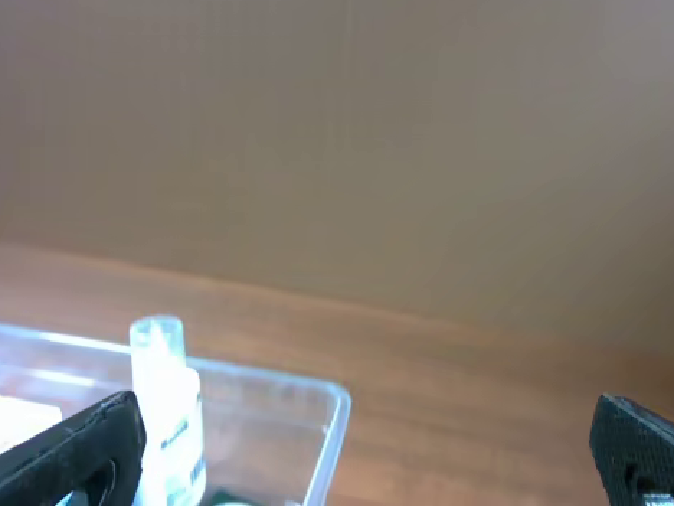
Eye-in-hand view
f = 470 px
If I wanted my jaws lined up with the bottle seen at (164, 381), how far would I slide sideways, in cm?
13.0 cm left.
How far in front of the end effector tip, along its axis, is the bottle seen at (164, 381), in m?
About 0.147 m.
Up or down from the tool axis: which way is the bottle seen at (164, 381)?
Down.
